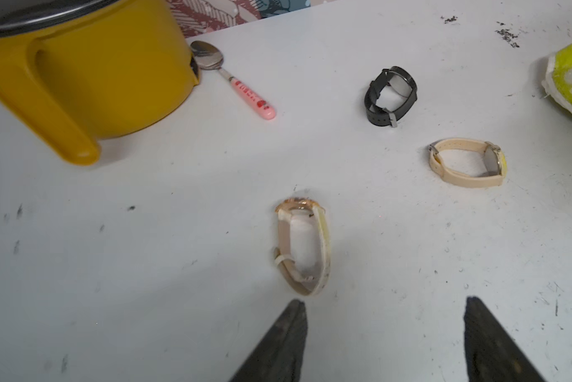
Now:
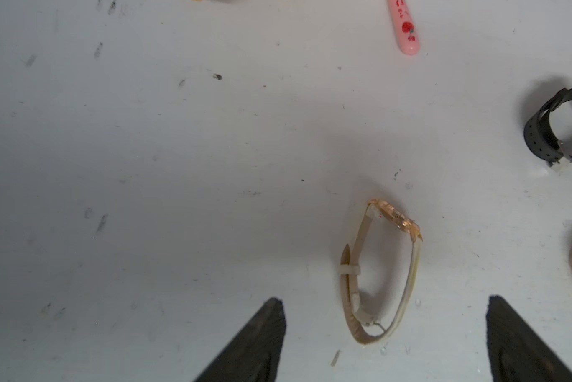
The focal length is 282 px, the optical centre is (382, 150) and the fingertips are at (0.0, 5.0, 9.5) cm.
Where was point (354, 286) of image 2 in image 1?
[291, 267]
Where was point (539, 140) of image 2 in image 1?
[373, 115]
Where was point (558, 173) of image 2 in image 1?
[399, 127]
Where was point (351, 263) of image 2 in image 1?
[281, 254]
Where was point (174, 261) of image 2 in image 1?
[143, 343]
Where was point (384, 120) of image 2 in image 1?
[271, 163]
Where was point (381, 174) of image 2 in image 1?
[284, 194]
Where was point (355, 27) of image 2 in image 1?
[226, 123]
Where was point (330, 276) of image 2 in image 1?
[274, 275]
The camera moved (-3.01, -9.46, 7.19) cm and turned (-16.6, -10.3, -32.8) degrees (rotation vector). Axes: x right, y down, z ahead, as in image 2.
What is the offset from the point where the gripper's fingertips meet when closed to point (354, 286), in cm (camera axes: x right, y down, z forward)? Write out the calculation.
Match in image 1: (291, 267)
Lens distortion: small
Corrected for the turn = (291, 267) rotated by (16.6, 10.3, 32.8) degrees = (323, 133)
Shift in y = 133 - 286 = -153 px
Pixels from centre = 133 - 150 = -17 px
Depth = (focal length * move down - pixels from centre * move ahead) / shift = (282 * (-9.46) - (-17) * 7.19) / (-153) = (-2667.72 - (-122.23)) / (-153) = -2545.49 / (-153) = 16.6 cm
Right of the camera: about -1.7 cm
Down from the camera: about 7.6 cm
From the fingertips = (right, down, depth) - fingertips = (-1.7, 7.6, 16.6) - (0.0, 5.0, 9.5) = (-1.7, 2.6, 7.1) cm
Is that point where the fingertips would close? no
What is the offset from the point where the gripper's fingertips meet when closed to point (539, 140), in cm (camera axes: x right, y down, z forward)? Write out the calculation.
Match in image 1: (373, 115)
Lens distortion: small
Corrected for the turn = (373, 115) rotated by (16.6, 10.3, 32.8) degrees = (470, 45)
Shift in y = 45 - 140 = -95 px
Pixels from centre = 45 - 150 = -105 px
Depth = (focal length * move down - pixels from centre * move ahead) / shift = (282 * (-9.46) - (-105) * 7.19) / (-95) = (-2667.72 - (-754.95)) / (-95) = -1912.77 / (-95) = 20.1 cm
Right of the camera = (x - centre x) * depth / focal length = (539 - 382) * 20.1 / 282 = 11.2 cm
Down from the camera = (y - centre y) * depth / focal length = (140 - 150) * 20.1 / 282 = -0.7 cm
From the fingertips = (right, down, depth) - fingertips = (11.2, -0.7, 20.1) - (0.0, 5.0, 9.5) = (11.2, -5.7, 10.6) cm
Is that point where the fingertips would close? no
